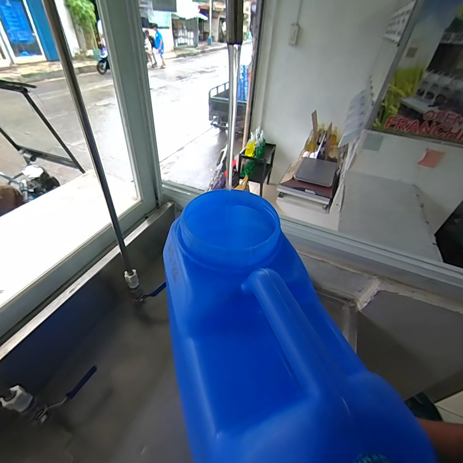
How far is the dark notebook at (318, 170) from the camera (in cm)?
146.6
